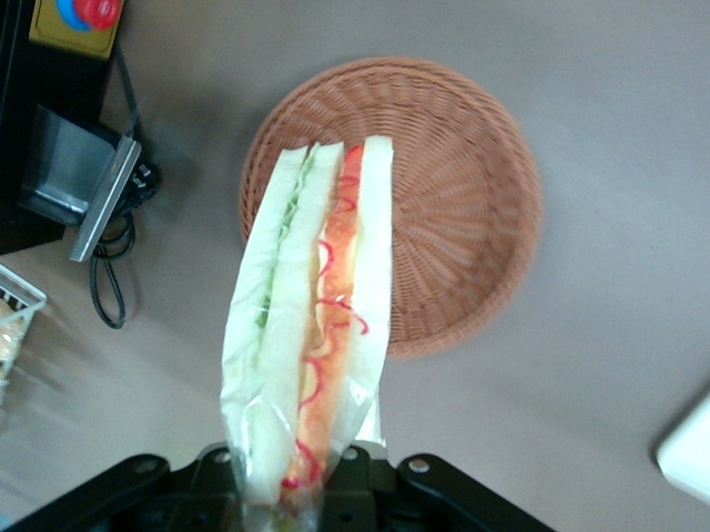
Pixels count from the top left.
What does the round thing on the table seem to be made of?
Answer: woven wicker
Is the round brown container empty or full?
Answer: It is empty.
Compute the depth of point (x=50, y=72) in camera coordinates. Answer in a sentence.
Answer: The camera is 42.4 centimetres from point (x=50, y=72).
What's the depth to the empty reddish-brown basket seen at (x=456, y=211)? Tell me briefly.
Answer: 44.3 centimetres.
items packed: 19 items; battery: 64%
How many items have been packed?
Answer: 19 items
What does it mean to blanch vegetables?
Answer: boil briefly, then chill
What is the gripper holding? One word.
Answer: Sandwich
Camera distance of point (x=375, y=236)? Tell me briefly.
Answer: 14.2 centimetres or so.
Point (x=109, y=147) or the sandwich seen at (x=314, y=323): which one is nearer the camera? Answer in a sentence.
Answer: It looks like the sandwich seen at (x=314, y=323) is nearer.
